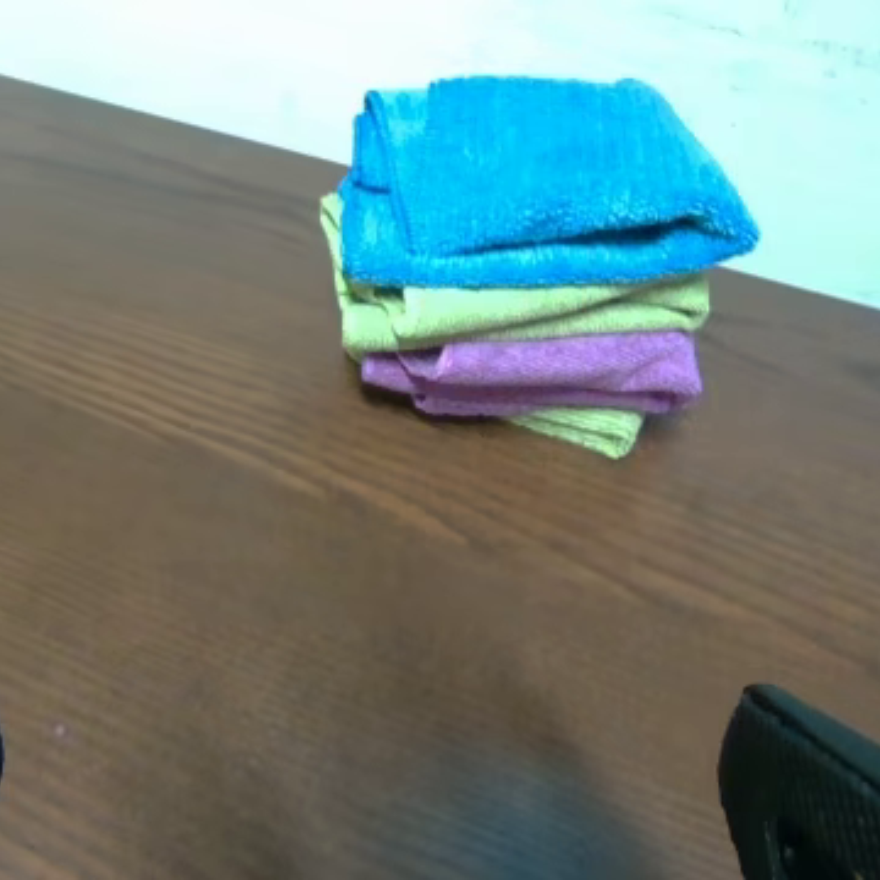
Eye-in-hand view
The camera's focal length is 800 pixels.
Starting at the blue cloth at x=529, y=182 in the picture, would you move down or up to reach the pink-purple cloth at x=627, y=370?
down
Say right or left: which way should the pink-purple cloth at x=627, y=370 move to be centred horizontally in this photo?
left
